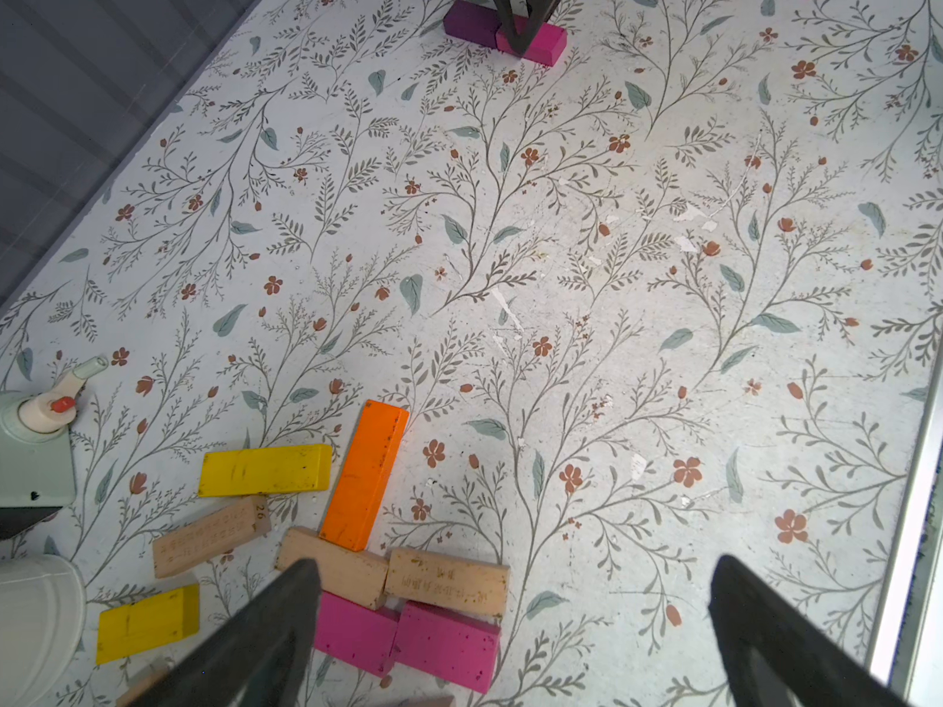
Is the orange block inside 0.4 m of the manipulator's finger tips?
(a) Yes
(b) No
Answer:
a
